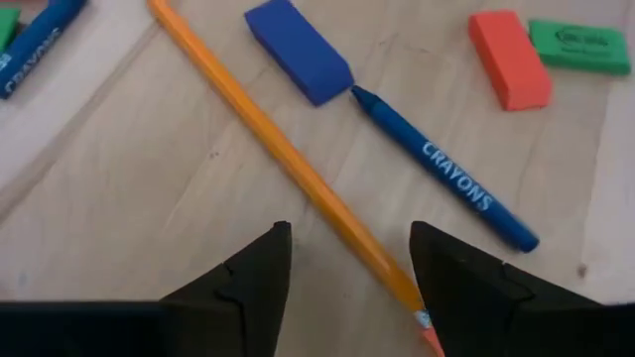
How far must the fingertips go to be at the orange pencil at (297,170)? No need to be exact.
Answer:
Around 3 cm, I'd say.
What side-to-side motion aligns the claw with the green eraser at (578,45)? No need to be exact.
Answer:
About 11 cm to the right, I think.
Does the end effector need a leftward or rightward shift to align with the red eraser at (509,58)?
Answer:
Right, that's it.
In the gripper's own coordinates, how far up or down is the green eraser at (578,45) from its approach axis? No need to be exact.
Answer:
The gripper should go 6 cm up.
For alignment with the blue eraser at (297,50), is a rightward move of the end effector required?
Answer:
No.
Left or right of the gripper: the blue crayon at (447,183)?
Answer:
Right, as far as I can tell.
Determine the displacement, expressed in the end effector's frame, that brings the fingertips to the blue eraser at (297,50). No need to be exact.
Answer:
It's 2 cm to the left, 6 cm up and 5 cm forward in the gripper's frame.
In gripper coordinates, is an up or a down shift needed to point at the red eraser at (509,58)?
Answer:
In the tool frame, pointing straight at the red eraser at (509,58) requires the gripper to move up.
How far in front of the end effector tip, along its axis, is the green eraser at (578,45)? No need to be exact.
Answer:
Roughly 6 cm.
